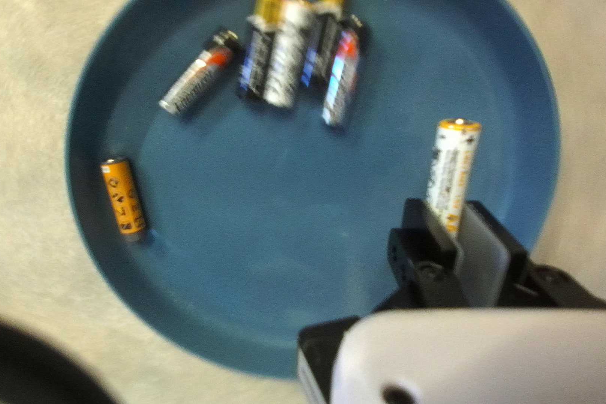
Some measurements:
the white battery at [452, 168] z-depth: 14 cm
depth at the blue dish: 24 cm
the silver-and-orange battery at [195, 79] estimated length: 5 cm
